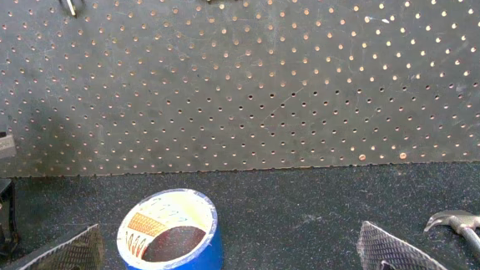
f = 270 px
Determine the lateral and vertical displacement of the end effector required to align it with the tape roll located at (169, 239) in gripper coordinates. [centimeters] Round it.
Shift 7 cm left and 15 cm down.

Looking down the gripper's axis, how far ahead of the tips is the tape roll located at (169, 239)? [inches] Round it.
That'd be 5 in.

